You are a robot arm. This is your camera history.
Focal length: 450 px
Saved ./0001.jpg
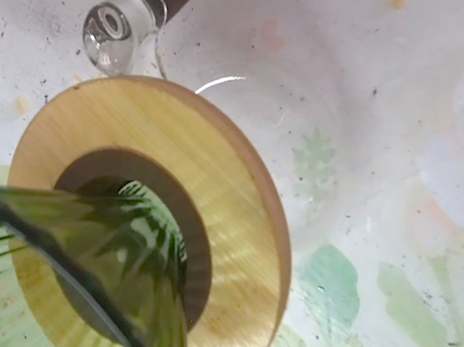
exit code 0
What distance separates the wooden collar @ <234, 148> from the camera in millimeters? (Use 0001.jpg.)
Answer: 120 mm
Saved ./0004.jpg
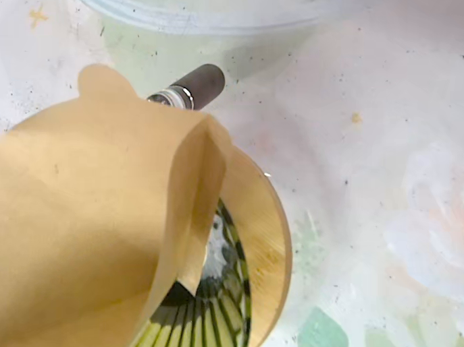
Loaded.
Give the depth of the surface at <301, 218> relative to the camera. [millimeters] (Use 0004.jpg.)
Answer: 307 mm
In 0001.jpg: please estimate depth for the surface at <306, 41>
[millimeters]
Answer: 226 mm
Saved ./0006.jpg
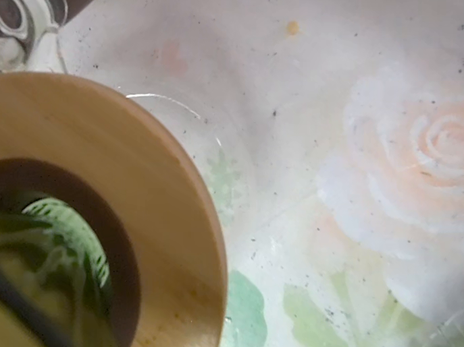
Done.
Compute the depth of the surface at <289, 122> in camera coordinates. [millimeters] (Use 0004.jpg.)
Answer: 314 mm
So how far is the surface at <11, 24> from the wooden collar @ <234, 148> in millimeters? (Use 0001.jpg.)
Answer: 245 mm
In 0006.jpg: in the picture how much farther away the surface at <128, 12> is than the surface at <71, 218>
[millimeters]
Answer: 106 mm
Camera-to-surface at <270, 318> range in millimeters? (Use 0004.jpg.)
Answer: 186 mm
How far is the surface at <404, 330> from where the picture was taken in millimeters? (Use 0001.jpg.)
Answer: 245 mm
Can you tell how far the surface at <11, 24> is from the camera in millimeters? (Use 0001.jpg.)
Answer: 289 mm
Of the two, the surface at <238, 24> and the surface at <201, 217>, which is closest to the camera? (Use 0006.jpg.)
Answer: The surface at <201, 217>
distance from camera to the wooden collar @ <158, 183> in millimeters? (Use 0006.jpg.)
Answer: 107 mm
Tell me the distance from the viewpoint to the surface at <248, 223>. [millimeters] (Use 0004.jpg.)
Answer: 191 mm
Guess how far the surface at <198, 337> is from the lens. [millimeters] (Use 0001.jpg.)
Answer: 137 mm
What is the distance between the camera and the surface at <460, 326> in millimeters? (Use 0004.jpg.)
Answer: 276 mm
